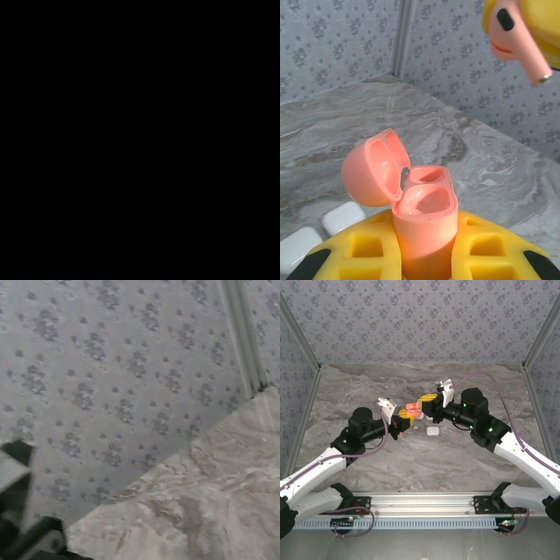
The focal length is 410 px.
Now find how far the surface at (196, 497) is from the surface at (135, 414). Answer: 223 mm
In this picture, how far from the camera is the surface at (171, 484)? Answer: 691 mm
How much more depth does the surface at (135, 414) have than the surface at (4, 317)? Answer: 148 mm
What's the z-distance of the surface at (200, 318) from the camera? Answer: 807 mm
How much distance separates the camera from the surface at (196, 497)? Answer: 639 mm
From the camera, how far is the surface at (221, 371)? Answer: 864 mm
